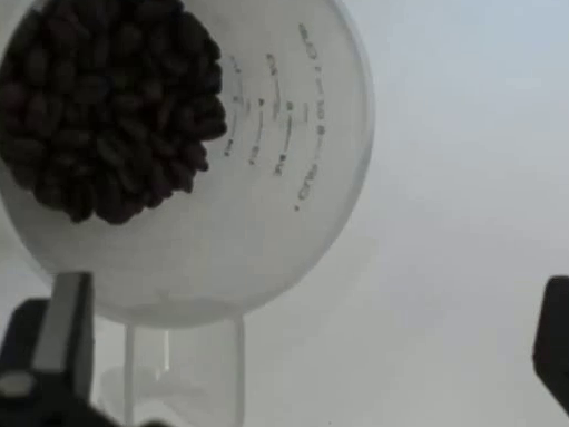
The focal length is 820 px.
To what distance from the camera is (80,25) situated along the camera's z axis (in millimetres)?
206

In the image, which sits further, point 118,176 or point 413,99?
point 413,99

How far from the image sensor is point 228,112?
235 millimetres

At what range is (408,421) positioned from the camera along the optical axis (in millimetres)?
303

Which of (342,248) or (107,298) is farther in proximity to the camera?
(342,248)

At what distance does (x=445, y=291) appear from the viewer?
30.2 cm

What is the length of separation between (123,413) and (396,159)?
0.12m

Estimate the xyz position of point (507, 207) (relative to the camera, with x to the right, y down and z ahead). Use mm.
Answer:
(78, -2, 308)

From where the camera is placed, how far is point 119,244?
23.1cm

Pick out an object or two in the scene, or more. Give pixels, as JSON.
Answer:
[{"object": "clear jug", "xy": [264, 194]}]

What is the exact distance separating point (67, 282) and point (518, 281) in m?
0.21

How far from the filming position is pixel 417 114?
0.29 metres

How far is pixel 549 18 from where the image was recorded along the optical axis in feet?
1.00

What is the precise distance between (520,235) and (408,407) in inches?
2.92

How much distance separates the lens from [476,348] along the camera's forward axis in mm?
311

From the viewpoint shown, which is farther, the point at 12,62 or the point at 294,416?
the point at 294,416

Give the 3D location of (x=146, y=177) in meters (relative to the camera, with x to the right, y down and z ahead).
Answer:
(-0.037, -0.010, 0.219)
